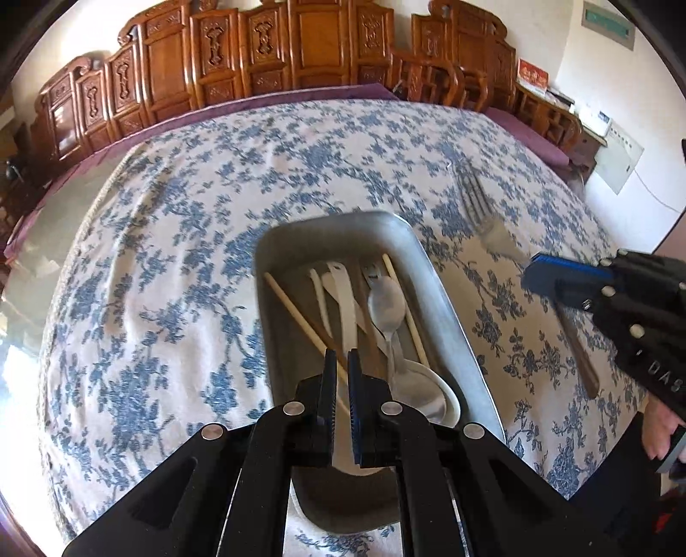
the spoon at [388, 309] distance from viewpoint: 7.9 in
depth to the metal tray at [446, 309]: 6.5 in
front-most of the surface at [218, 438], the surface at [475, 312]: the surface at [218, 438]
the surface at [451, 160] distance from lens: 14.7 in
